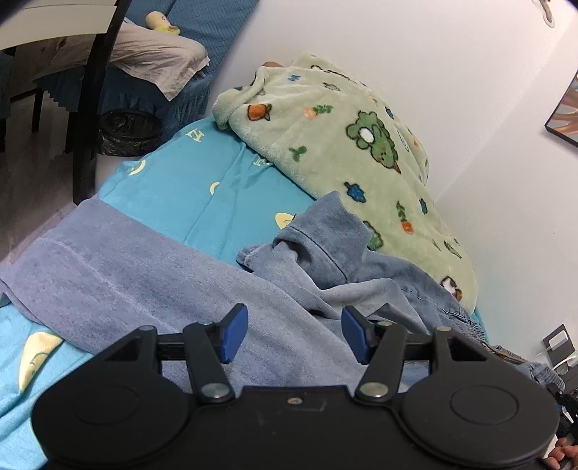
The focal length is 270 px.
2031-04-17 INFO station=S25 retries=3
depth of the teal bed sheet at column 202, row 187
Use a full sentence. The camera sees the teal bed sheet at column 202, row 187 at a depth of 413 millimetres.
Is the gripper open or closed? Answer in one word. Open
Estimate the distance between the camera and the green fleece blanket at column 346, row 144. Use a full sentence. The depth of the green fleece blanket at column 346, row 144 is 604 millimetres.
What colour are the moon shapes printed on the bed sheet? The moon shapes are yellow.
So how far away from us is the spot at pixel column 278, row 263 in this picture? Use a full sentence. From the lens, the spot at pixel column 278, row 263 is about 284 millimetres away.
Give me the depth of the spot at pixel column 471, row 82. Use a full sentence. The depth of the spot at pixel column 471, row 82 is 856 millimetres.
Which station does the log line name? The log line names station S25.
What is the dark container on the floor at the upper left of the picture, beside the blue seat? A waste bin
